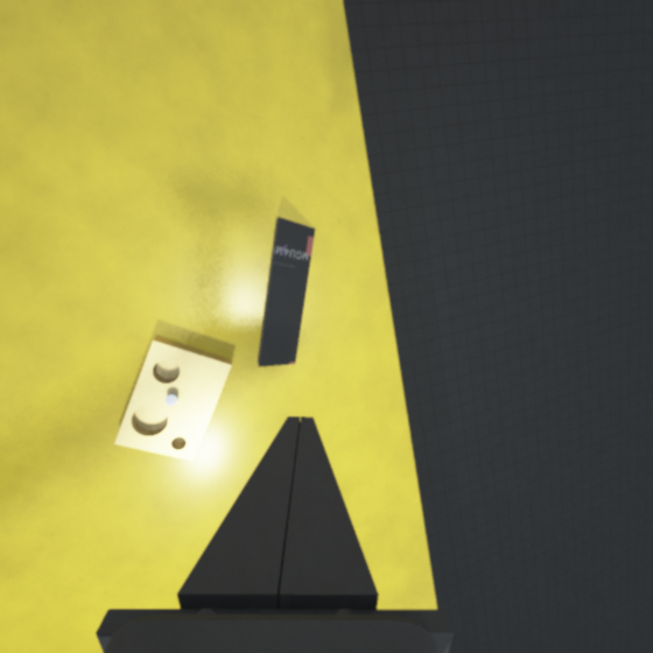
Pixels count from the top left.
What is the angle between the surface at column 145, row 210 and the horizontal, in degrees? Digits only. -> 0
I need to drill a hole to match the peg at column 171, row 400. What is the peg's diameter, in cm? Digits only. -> 1
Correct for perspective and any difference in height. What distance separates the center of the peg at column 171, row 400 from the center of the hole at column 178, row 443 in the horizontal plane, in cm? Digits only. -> 5
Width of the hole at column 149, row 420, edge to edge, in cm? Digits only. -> 3
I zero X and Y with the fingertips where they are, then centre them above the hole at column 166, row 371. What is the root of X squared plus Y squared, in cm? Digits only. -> 10
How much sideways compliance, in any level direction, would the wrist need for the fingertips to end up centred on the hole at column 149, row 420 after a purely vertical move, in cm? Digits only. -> 14
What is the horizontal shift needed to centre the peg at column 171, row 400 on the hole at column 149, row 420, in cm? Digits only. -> 3
